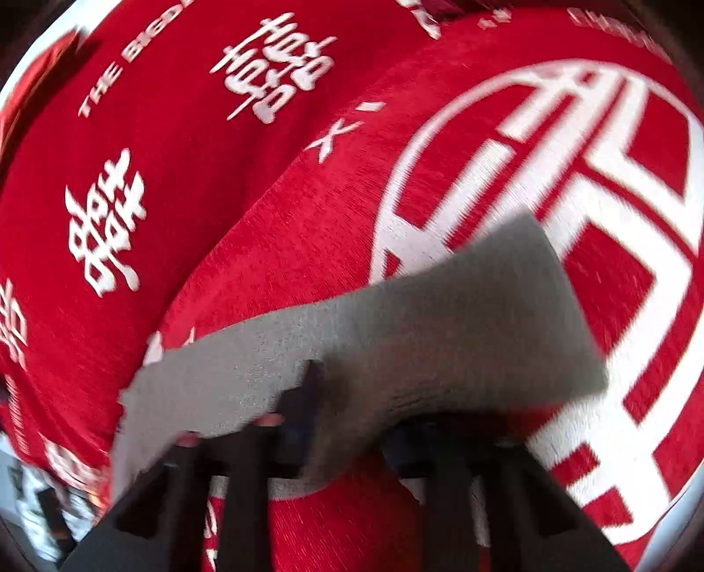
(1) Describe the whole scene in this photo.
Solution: A wrist or gripper camera looks down at plush red fabric items, possibly pillows, decorated with white Chinese-style characters and some lettering. A grey piece of cloth lies across the red fabric, and the dark jaws of a gripper reach in from the bottom edge.
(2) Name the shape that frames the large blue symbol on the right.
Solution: A circle, but the symbol is white, not blue.
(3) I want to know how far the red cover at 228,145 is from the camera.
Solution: Approximately 10.9 inches.
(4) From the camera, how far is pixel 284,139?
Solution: Approximately 11.8 inches.
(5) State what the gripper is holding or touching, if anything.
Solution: The gripper appears to be touching or holding the grey cloth.
